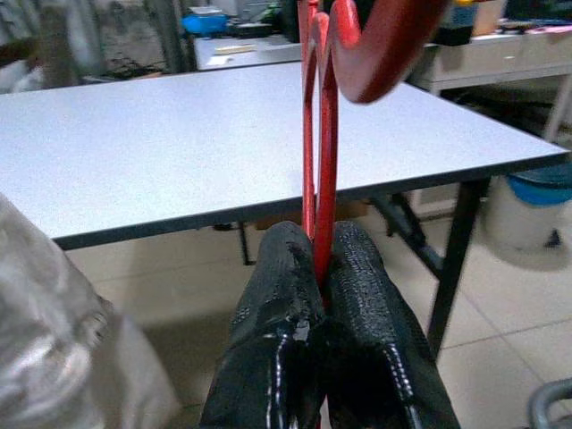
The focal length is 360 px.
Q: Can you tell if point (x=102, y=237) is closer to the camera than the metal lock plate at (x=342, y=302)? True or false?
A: not in the image
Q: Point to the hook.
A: (x=385, y=46)
